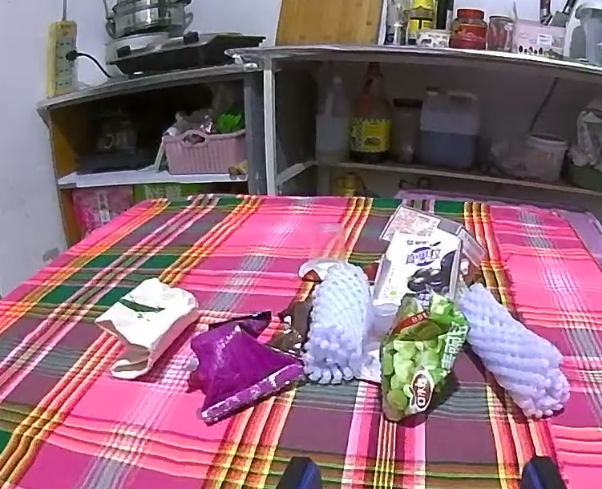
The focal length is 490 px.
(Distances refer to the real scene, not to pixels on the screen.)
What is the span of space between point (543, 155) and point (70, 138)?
54.37 inches

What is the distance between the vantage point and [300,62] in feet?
4.334

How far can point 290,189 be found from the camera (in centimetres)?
132.2

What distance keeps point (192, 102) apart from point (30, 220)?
0.589 m

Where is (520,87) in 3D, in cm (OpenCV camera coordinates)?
(61.1, -48.8, 130.6)

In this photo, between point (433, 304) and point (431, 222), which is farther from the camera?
point (431, 222)

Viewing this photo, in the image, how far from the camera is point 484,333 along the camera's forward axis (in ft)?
0.902

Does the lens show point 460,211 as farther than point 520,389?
Yes

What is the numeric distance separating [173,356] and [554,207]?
1.187 meters

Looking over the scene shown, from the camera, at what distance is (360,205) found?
0.610 m

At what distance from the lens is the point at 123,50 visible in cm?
121.4

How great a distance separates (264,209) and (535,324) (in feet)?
1.239

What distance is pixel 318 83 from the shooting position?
4.519 ft

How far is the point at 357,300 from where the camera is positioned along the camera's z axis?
32.2 cm

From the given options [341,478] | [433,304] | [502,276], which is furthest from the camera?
[502,276]

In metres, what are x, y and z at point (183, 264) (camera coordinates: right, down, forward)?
(-0.116, 0.017, 0.478)

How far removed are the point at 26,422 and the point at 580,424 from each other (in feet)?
1.104

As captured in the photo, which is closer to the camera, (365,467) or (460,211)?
(365,467)

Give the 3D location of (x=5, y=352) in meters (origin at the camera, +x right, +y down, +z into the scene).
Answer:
(-0.251, 0.072, 0.350)

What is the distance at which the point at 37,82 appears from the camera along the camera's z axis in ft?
4.164

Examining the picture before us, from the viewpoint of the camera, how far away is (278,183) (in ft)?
4.042

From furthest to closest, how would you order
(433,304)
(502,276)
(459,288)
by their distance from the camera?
(502,276), (459,288), (433,304)

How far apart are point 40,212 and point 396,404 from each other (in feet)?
4.691
